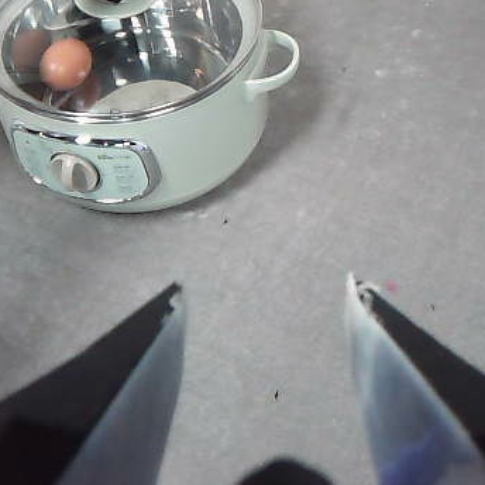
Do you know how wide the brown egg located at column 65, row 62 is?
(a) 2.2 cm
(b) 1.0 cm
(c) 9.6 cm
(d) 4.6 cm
d
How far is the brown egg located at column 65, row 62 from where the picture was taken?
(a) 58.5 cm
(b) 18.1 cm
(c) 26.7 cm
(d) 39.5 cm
a
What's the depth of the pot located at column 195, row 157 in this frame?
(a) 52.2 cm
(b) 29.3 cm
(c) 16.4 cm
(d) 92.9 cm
a
